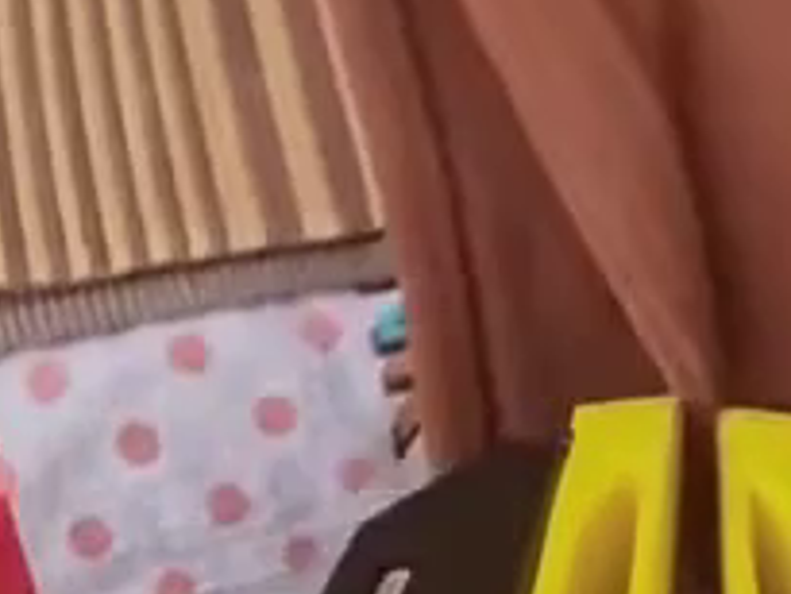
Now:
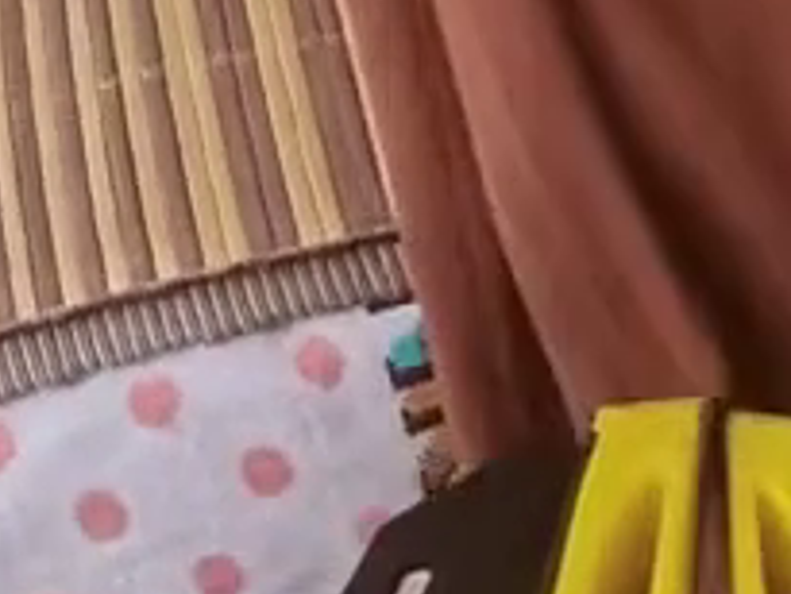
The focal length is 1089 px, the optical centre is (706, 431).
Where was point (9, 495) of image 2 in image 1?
[60, 422]
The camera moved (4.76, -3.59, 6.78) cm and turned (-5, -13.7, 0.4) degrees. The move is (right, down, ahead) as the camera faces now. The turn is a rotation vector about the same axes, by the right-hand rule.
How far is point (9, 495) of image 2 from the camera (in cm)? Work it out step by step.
Match in image 1: (60, 422)
Lens distortion: too large to triangulate
Depth ≈ 19.8 cm
